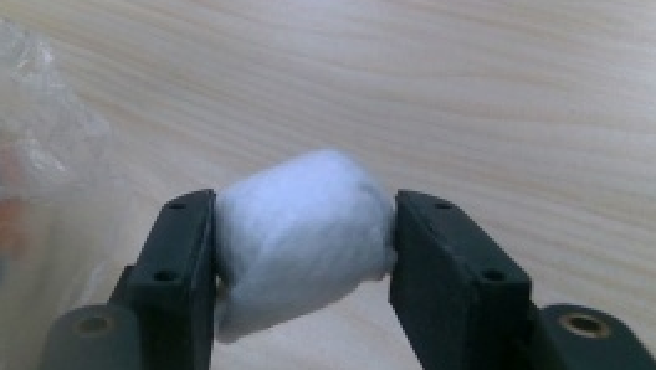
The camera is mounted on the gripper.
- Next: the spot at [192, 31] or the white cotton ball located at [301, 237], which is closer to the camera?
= white cotton ball located at [301, 237]
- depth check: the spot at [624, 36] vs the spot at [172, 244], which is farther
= spot at [624, 36]
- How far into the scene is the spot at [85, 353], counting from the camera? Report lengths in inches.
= 2.3
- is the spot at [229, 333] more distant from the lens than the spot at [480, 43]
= No.
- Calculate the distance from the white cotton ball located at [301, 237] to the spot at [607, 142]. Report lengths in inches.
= 6.6
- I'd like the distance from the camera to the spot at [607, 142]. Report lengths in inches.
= 8.6
